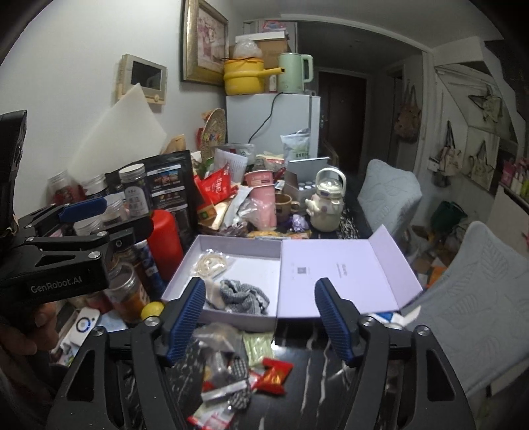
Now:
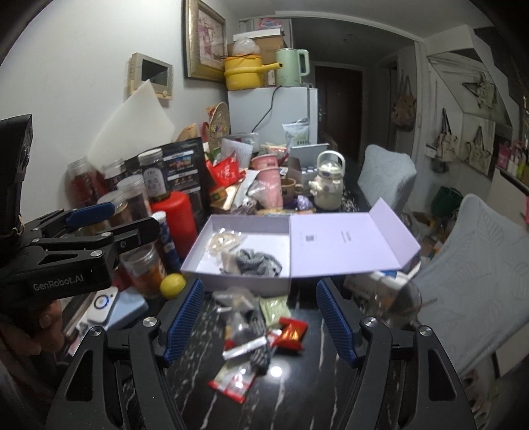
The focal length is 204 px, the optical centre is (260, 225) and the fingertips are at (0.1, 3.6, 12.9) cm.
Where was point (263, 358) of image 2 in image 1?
[242, 402]
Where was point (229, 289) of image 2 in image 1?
[211, 326]
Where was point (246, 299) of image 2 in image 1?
[227, 339]
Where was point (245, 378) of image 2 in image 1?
[224, 417]
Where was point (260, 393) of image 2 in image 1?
out of view
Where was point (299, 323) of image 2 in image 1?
[283, 365]
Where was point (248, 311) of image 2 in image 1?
[229, 352]
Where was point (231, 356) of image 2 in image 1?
[210, 397]
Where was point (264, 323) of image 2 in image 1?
[247, 363]
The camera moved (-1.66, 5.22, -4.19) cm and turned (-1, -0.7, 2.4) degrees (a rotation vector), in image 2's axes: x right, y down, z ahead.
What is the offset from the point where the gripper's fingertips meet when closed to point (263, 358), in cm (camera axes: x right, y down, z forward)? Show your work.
Match in image 1: (242, 402)
Lens distortion: too large to triangulate
Depth ≈ 25.2 cm
Right of the camera ≈ 0.5 cm
Down from the camera ≈ 19.4 cm
From the fingertips = (right, down, depth) − fingertips = (0.5, 19.4, 25.2) − (0.1, 3.6, 12.9) = (0.4, 15.8, 12.3) cm
Between the fingers? no
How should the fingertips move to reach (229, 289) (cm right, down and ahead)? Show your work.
Match in image 1: (211, 326)
Lens distortion: too large to triangulate
Depth ≈ 35.6 cm
Right of the camera ≈ -5.6 cm
Down from the camera ≈ 11.7 cm
From the fingertips = (right, down, depth) − fingertips = (-5.6, 11.7, 35.6) − (0.1, 3.6, 12.9) = (-5.7, 8.1, 22.7) cm
Between the fingers? no
